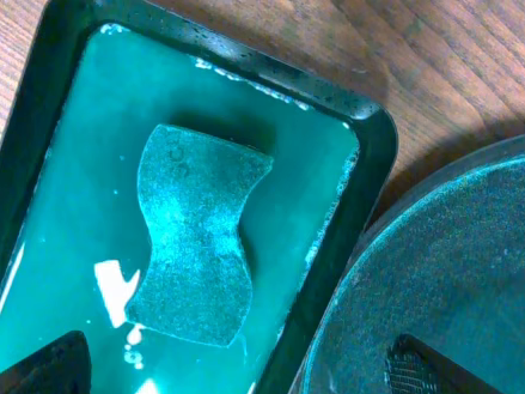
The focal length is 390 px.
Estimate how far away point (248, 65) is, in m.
0.219
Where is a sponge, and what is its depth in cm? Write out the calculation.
Pixel: (195, 240)
Edge pixels: (177, 338), (210, 136)
Span in the image = √((210 - 177)² + (338 - 136)²) = 205 px
Physical span ≈ 11.5 cm
Depth = focal length × physical span / span in the image = 390 × 11.5 / 205 = 21.9 cm
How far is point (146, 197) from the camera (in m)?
0.216
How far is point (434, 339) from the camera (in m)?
0.261
